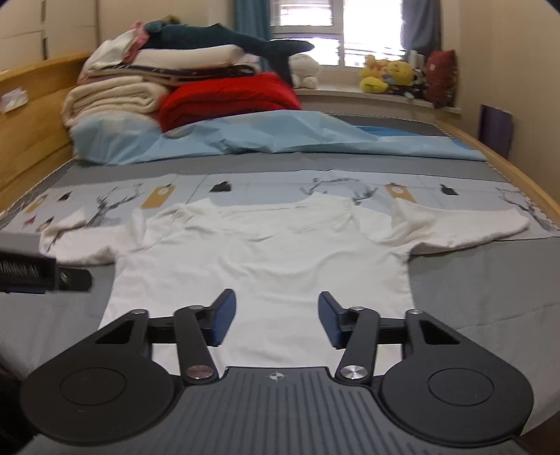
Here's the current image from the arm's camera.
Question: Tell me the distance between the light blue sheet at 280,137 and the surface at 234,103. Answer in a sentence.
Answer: The distance is about 21.8 centimetres.

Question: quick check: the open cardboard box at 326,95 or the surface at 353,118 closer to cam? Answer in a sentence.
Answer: I can't find the open cardboard box in this picture.

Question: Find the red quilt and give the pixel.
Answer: 227,97

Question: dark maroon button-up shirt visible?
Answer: no

